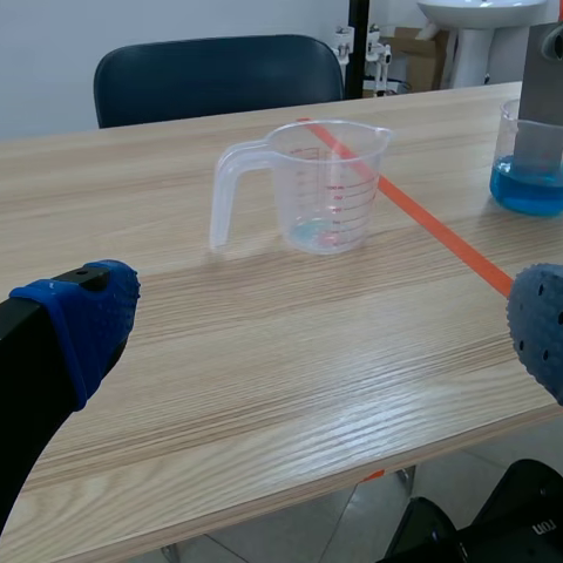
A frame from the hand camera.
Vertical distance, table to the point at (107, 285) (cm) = 14.5
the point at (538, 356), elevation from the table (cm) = 13.2
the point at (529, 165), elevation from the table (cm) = 4.9
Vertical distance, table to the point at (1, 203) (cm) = 0.0
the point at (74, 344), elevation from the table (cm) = 14.2
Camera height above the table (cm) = 20.2
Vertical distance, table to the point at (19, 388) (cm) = 14.6
